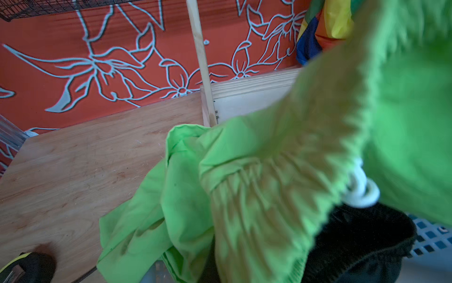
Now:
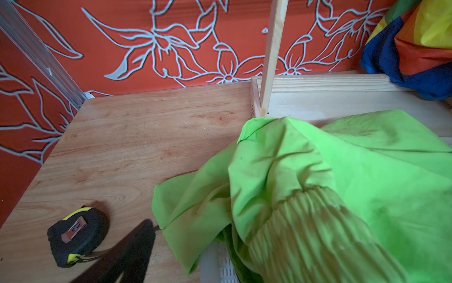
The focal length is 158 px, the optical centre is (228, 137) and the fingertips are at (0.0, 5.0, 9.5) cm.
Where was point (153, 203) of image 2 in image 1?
[101, 234]
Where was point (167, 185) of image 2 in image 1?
[112, 214]
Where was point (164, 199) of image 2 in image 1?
[109, 229]
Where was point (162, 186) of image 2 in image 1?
[106, 216]
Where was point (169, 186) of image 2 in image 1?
[114, 214]
